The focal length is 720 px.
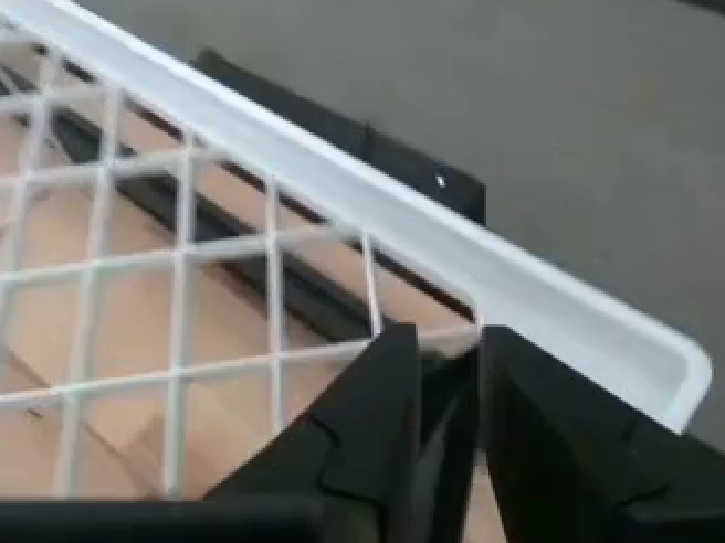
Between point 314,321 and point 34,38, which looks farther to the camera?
point 314,321

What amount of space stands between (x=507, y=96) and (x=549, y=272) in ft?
4.081

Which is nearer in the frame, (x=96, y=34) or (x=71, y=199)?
(x=96, y=34)

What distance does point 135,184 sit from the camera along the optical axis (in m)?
0.384

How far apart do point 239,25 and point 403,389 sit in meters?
1.588

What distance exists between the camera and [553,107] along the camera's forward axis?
1310 mm

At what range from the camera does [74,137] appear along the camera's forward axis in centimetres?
40.4

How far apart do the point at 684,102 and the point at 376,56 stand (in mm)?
596

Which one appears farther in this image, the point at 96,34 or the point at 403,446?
the point at 96,34

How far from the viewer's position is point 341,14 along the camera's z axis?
4.986 feet

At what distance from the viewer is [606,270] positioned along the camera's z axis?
1138 millimetres

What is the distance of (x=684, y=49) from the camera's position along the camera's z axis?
1331 millimetres

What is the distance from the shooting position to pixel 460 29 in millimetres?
1445

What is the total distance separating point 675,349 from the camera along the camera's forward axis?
0.497ft

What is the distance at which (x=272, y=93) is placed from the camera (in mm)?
885

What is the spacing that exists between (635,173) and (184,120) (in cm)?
113.8

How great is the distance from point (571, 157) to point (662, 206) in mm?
176

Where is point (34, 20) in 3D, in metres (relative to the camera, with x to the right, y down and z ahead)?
(-0.114, -0.088, 0.247)

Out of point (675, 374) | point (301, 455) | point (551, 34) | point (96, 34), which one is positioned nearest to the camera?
point (301, 455)

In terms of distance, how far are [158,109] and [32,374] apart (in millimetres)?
183

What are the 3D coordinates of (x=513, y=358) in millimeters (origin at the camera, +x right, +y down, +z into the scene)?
(19, 11, 92)

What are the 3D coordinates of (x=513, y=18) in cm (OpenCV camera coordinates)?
(31.2, -52.0, 143.8)

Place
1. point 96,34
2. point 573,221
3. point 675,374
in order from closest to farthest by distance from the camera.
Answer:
point 675,374, point 96,34, point 573,221
